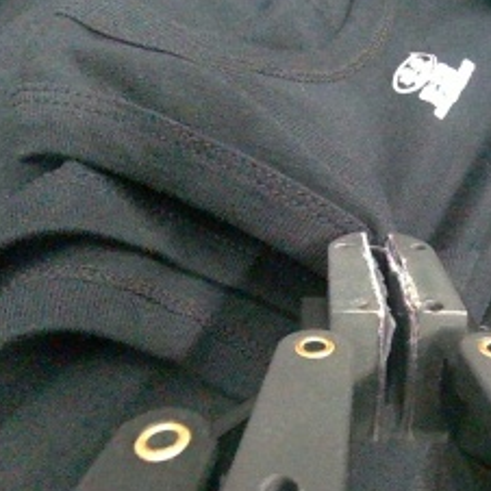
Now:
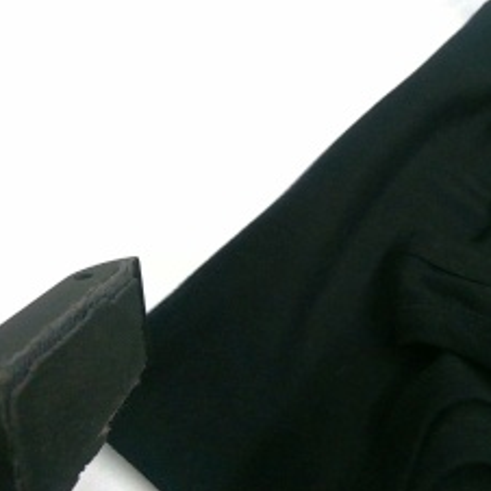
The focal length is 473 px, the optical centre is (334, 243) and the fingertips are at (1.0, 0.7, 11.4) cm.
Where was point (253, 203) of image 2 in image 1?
out of view
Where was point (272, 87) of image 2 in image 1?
out of view
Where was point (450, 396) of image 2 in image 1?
[48, 222]
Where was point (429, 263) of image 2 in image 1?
[85, 27]
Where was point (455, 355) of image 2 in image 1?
[98, 171]
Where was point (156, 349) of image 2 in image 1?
out of view
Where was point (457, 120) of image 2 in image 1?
out of view
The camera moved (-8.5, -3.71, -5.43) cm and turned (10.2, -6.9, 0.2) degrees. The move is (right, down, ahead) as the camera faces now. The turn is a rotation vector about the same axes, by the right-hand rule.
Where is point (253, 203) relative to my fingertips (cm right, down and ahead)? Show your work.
In image 1: out of view, so can't triangulate
Depth ≈ 21.5 cm
Right of the camera = (x - centre x) * depth / focal length = (253 - 334) * 21.5 / 473 = -3.7 cm
Down from the camera = (y - centre y) * depth / focal length = (203 - 243) * 21.5 / 473 = -1.8 cm
Offset = (right, down, depth) - fingertips = (-3.7, -1.8, 21.5) - (1.0, 0.7, 11.4) = (-4.7, -2.5, 10.1) cm
Would the fingertips close on that exact spot? no
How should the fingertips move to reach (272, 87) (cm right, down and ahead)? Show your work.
In image 1: out of view, so can't triangulate
Depth ≈ 25.9 cm
Right of the camera = (x - centre x) * depth / focal length = (272 - 334) * 25.9 / 473 = -3.4 cm
Down from the camera = (y - centre y) * depth / focal length = (87 - 243) * 25.9 / 473 = -8.5 cm
Offset = (right, down, depth) - fingertips = (-3.4, -8.5, 25.9) - (1.0, 0.7, 11.4) = (-4.4, -9.2, 14.5) cm
Would the fingertips close on that exact spot? no
